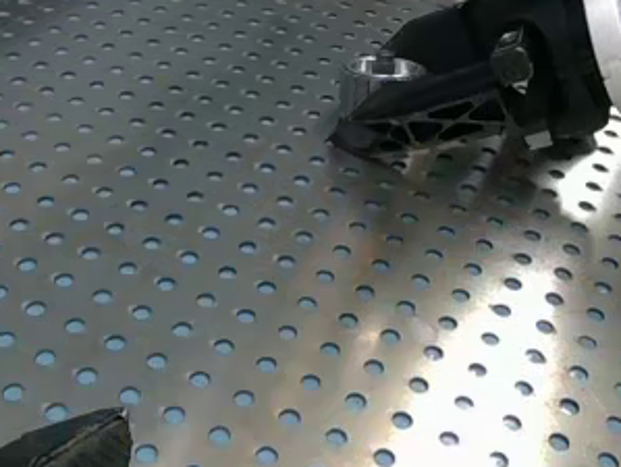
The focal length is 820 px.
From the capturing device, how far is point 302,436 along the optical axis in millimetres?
222

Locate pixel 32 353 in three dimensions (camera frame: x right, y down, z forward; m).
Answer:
(-0.080, 0.035, 0.235)

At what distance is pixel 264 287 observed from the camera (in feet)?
0.873

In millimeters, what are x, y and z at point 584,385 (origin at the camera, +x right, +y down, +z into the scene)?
(83, 46, 244)

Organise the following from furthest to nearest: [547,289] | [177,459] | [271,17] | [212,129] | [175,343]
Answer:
1. [271,17]
2. [212,129]
3. [547,289]
4. [175,343]
5. [177,459]

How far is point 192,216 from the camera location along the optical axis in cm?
28.5

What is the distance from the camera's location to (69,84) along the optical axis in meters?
0.338

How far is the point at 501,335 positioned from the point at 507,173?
8.7cm

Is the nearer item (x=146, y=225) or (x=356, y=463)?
(x=356, y=463)

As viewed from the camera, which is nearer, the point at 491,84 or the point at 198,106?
the point at 491,84

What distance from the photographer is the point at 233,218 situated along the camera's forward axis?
286 millimetres

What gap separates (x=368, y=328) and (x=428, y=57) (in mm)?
117

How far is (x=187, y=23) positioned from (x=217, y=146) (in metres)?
0.094

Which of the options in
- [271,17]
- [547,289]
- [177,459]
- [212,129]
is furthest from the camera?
[271,17]

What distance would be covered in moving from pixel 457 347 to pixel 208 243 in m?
0.089

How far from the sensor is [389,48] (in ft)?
1.085

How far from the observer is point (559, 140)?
0.343m

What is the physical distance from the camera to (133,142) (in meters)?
0.313

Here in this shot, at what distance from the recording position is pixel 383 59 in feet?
1.064

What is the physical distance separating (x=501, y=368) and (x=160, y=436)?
0.339 feet

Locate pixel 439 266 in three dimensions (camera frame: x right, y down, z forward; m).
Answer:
(0.044, 0.012, 0.278)

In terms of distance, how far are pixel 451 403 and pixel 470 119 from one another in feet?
0.369

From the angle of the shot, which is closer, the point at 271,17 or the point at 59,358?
the point at 59,358
